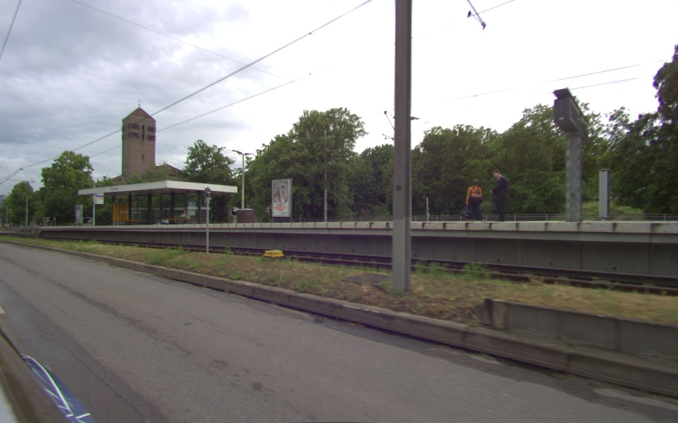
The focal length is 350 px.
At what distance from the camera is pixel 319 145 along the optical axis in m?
40.0

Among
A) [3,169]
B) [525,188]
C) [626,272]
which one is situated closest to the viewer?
[626,272]

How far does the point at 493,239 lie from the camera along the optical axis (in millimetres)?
9319

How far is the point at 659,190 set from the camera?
24331 millimetres

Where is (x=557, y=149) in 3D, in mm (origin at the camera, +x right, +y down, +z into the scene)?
(36637, -9635, 57628)

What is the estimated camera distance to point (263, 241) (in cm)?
1541

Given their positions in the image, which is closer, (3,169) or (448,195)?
(3,169)

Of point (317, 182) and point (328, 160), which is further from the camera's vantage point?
point (317, 182)

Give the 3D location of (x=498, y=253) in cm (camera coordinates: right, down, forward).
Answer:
(431, 111, 922)

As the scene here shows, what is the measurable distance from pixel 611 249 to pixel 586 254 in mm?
478

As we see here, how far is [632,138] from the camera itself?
1051 inches

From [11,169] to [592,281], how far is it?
163 feet

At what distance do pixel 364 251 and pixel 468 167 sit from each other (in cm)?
4540

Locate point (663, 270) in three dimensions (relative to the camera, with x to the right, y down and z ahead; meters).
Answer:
(6.71, 1.18, 7.17)

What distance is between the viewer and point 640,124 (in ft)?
85.9

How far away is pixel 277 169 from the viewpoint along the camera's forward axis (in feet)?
132

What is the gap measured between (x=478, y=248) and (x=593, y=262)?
252cm

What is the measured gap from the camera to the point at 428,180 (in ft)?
182

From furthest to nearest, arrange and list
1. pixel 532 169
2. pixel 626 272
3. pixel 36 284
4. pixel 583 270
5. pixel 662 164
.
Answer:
pixel 532 169, pixel 662 164, pixel 36 284, pixel 626 272, pixel 583 270

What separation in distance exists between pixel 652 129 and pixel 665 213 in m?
7.51

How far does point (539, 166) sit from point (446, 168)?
12666mm

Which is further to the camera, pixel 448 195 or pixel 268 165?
pixel 448 195

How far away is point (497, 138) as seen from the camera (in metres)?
76.3
